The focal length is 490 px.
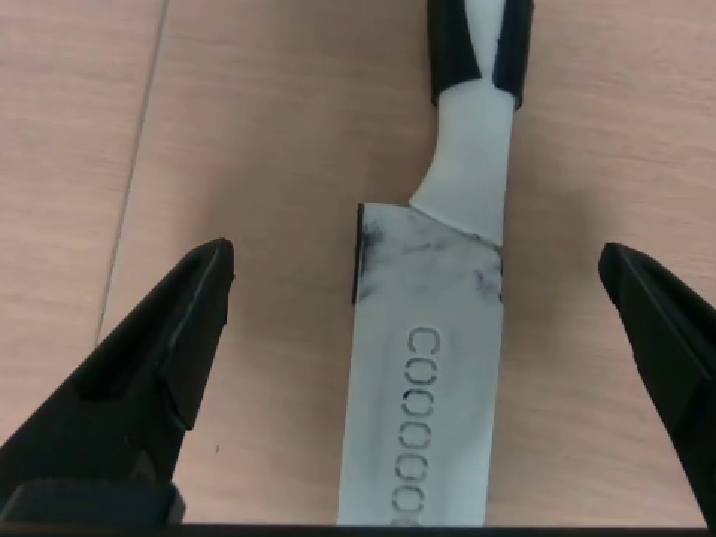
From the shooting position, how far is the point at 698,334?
9.1 cm

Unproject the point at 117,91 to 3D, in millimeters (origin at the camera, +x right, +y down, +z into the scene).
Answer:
(-83, -61, 172)

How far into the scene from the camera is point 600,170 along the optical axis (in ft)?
0.54

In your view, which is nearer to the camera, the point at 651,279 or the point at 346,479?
the point at 651,279

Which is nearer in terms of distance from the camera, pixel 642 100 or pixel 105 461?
pixel 105 461

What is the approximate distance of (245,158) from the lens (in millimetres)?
168

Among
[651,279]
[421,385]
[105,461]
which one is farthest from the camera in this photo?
[421,385]

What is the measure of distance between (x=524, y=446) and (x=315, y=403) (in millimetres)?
69

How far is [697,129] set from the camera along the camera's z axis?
0.16m

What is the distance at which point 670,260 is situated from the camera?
6.25 inches

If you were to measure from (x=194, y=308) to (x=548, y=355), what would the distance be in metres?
0.11

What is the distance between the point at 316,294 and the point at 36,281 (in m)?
0.09

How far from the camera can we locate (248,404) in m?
0.16

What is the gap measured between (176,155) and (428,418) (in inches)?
4.70

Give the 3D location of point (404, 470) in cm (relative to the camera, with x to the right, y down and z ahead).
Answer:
(1.4, 5.9, 14.1)

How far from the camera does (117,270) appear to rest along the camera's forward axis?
164 mm

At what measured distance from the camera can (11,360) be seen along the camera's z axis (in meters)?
0.16
